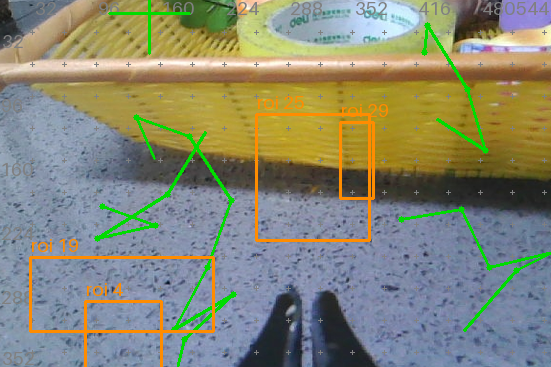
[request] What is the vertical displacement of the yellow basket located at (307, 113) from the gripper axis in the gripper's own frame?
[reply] up 3.6 centimeters
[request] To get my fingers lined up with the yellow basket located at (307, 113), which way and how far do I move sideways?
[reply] right 0.3 centimeters
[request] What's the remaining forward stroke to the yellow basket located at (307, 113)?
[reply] ~9.7 centimeters
